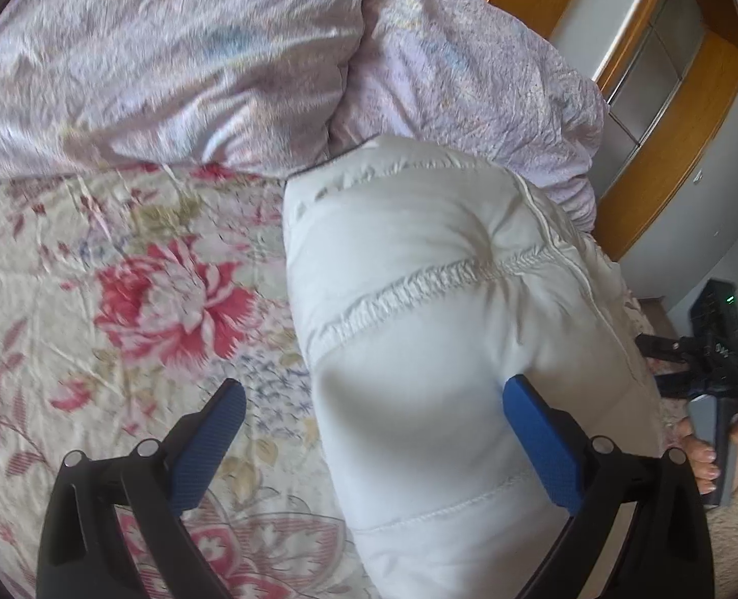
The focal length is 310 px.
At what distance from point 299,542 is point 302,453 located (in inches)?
2.15

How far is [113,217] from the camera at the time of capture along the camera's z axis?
8.22 inches

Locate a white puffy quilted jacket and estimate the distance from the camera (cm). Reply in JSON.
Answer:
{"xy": [428, 289], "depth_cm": 13.2}

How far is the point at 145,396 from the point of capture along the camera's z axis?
14.6 centimetres

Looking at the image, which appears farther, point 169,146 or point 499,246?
point 169,146

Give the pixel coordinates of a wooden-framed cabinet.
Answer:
[683,90]

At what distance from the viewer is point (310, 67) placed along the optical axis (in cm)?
26.1

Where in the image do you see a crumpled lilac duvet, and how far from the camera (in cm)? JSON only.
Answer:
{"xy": [199, 54], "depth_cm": 21.1}

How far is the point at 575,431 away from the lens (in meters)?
0.07

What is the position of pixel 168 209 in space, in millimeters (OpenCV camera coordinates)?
(-184, -81, 235)

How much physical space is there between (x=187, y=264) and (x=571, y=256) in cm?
26.0

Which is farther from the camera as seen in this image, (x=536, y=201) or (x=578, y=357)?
(x=536, y=201)

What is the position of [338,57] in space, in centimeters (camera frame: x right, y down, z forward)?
(-3.7, -27.9, 28.2)

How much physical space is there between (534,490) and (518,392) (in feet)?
0.13

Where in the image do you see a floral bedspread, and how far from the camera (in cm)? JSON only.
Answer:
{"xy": [123, 278], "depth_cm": 18.4}

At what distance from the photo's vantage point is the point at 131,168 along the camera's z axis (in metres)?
0.24

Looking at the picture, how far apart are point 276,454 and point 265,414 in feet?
0.08

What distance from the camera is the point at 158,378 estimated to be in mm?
157

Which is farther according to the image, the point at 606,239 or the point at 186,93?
the point at 606,239

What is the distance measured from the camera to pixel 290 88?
0.888 ft

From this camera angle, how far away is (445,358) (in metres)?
0.12
